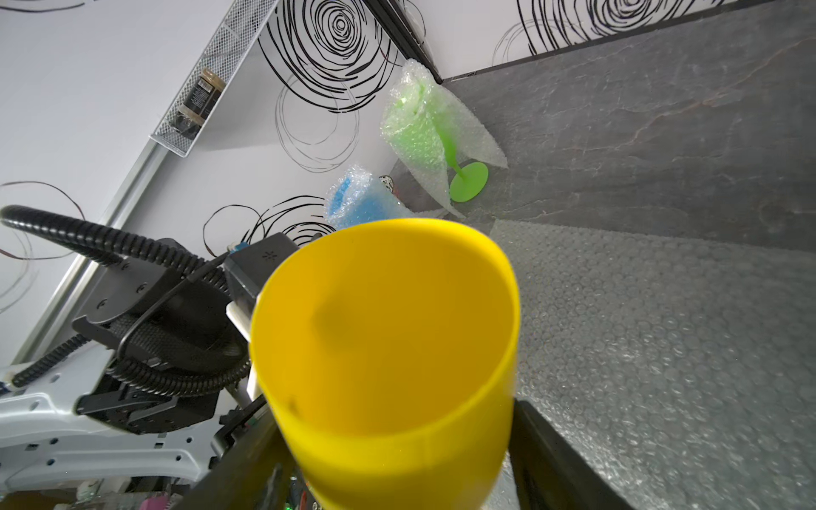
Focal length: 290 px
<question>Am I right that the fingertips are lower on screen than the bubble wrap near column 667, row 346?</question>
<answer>yes</answer>
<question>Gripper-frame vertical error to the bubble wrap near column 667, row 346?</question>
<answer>down by 85 millimetres</answer>
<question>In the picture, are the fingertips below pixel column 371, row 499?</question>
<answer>no</answer>
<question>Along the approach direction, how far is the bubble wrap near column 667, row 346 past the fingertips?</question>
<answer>122 millimetres</answer>
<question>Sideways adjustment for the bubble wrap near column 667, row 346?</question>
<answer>right by 225 millimetres</answer>
